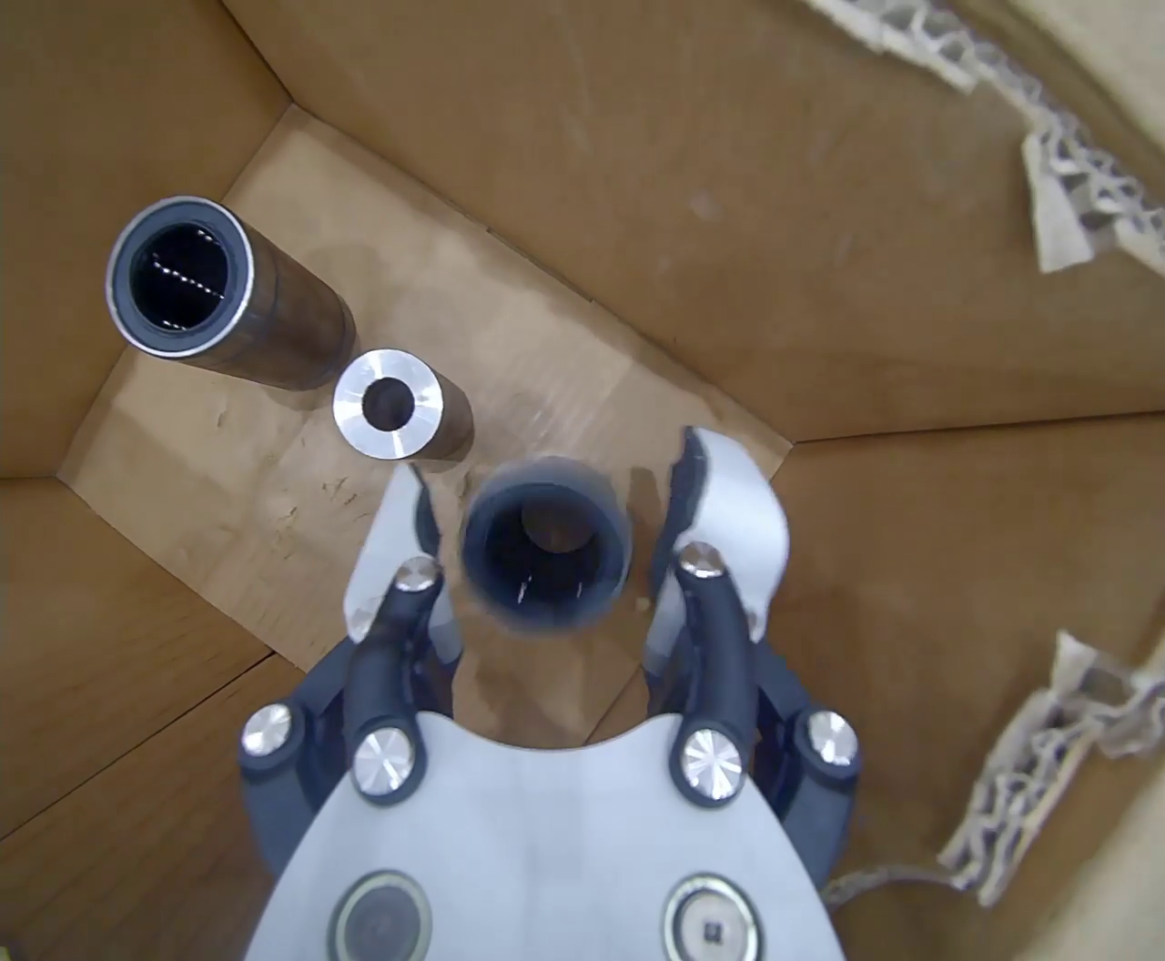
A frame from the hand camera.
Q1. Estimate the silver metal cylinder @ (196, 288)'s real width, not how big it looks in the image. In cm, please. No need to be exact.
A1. 5 centimeters.

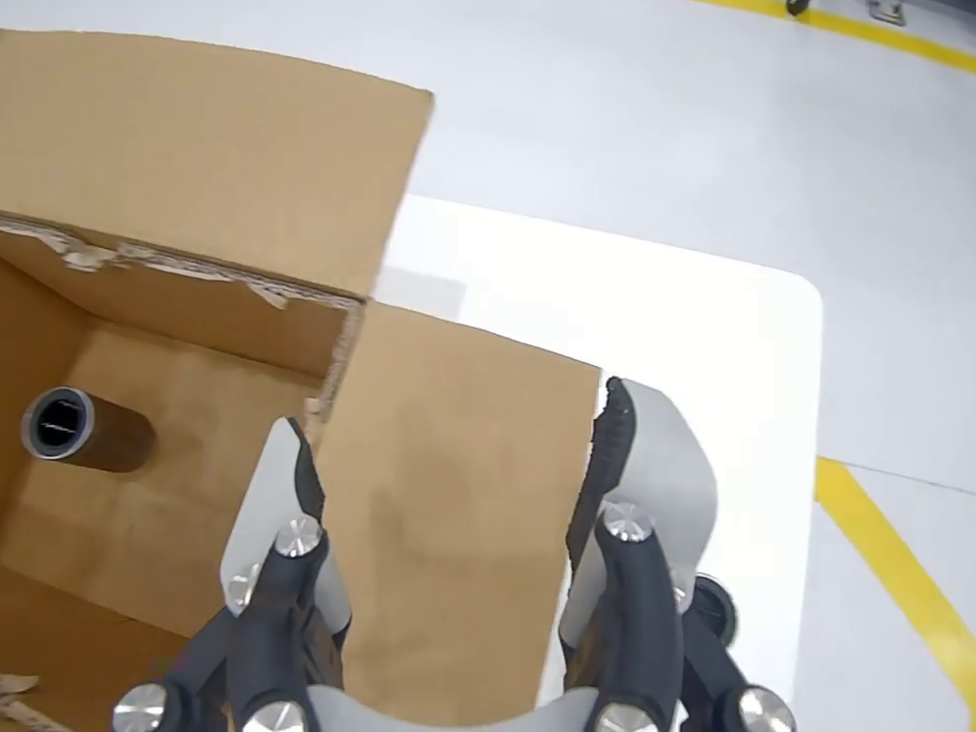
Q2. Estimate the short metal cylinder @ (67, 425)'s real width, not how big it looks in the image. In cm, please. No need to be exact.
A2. 5 centimeters.

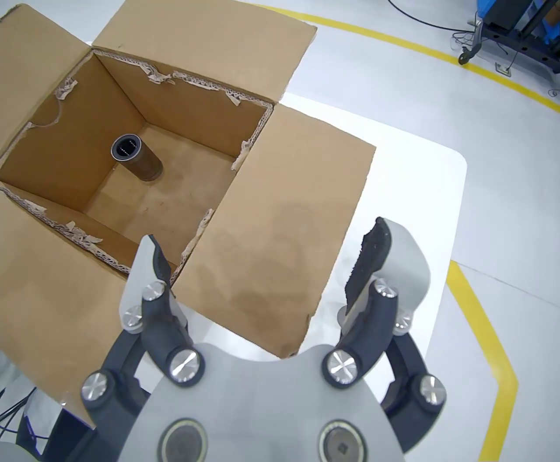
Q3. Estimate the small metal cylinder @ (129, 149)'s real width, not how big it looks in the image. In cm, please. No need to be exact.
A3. 5 centimeters.

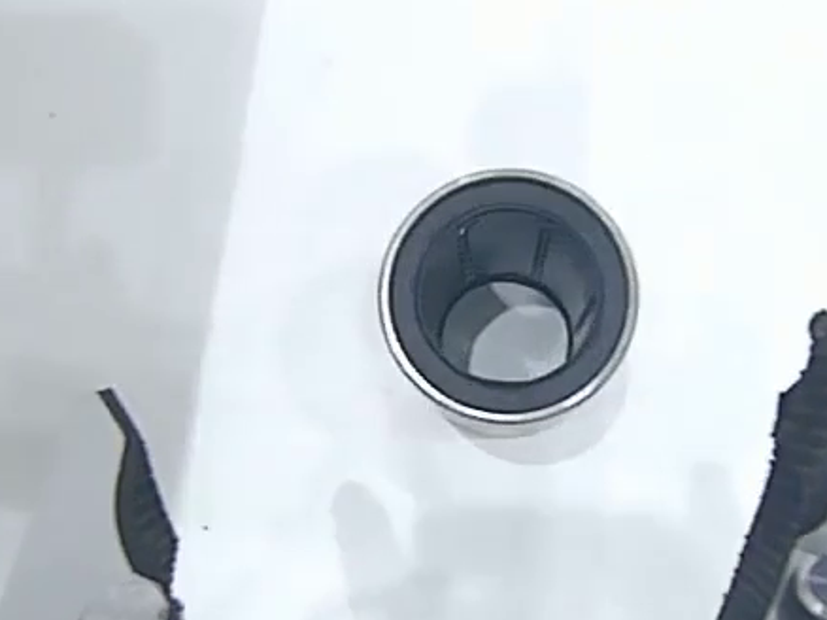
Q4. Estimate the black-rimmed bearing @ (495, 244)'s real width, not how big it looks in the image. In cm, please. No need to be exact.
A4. 5 centimeters.

